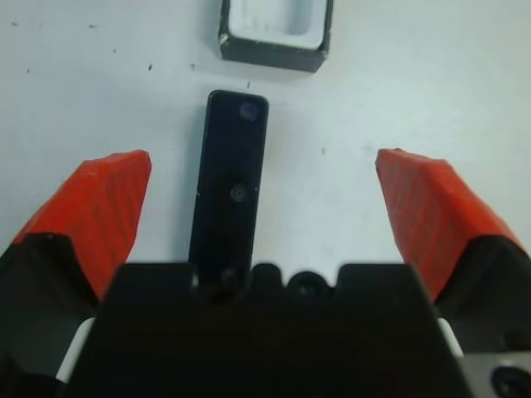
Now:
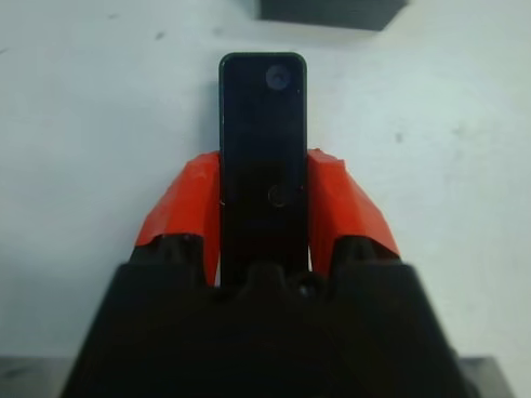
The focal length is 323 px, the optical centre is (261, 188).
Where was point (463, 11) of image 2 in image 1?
[372, 60]
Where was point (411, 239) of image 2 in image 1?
[330, 225]
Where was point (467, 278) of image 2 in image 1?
[370, 254]
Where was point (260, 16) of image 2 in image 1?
[223, 58]
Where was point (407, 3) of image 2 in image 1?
[326, 58]
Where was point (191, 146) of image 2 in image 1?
[169, 151]
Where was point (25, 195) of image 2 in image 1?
[38, 183]
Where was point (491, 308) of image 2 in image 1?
hidden
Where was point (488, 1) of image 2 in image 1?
[391, 54]
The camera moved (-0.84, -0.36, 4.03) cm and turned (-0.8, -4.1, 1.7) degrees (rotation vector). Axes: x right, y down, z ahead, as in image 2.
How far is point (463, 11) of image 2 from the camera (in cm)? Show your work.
In image 1: (372, 60)
Lens distortion: small
With the camera's turn undone = (372, 60) rotated by (0.8, 4.1, -1.7) degrees = (395, 47)
Parallax in x = 395 - 463 = -68 px
Pixels from centre = 395 - 261 = 134 px
Depth = (focal length * move right - pixels from centre * move ahead) / parallax = (323 * (-0.84) - 134 * 4.03) / (-68) = (-271.32 - 540.02) / (-68) = -811.34 / (-68) = 11.9 cm
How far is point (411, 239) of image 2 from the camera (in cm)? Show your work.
In image 1: (330, 225)
Lens distortion: small
With the camera's turn undone = (330, 225) rotated by (0.8, 4.1, -1.7) degrees = (355, 219)
Parallax in x = 355 - 411 = -56 px
Pixels from centre = 355 - 261 = 94 px
Depth = (focal length * move right - pixels from centre * move ahead) / parallax = (323 * (-0.84) - 94 * 4.03) / (-56) = (-271.32 - 378.82) / (-56) = -650.14 / (-56) = 11.6 cm
